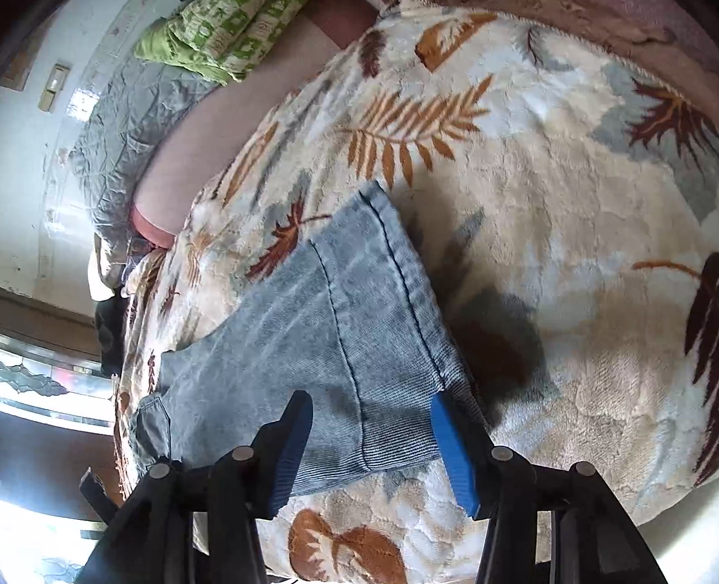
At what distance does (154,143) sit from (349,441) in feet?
2.42

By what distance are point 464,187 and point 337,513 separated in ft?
0.75

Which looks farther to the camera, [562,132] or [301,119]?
[301,119]

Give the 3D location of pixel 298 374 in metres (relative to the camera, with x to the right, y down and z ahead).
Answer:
(-0.041, 0.055, 0.188)

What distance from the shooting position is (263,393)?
20.8cm

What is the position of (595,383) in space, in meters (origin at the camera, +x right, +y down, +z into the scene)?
(0.103, 0.037, 0.093)

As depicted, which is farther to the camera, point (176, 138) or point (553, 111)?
point (176, 138)

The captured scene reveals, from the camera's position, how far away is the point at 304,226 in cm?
26.6

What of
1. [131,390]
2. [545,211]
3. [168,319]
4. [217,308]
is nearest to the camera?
[545,211]

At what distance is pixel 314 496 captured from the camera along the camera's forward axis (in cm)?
16.5

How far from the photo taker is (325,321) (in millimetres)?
187

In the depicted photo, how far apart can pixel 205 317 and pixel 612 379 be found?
423 mm

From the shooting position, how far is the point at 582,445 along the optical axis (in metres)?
0.09

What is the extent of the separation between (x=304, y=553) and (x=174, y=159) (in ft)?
2.49

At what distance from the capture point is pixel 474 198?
0.541ft

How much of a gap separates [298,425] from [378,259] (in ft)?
0.33

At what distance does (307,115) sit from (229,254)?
0.724 ft

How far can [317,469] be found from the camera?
0.15m

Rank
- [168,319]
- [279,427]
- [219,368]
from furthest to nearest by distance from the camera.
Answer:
[168,319]
[219,368]
[279,427]

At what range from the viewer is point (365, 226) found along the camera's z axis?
0.18 metres

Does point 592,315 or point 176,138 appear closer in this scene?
point 592,315

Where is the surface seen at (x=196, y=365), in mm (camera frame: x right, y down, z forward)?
(-201, 86, 314)

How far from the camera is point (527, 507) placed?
0.04 m
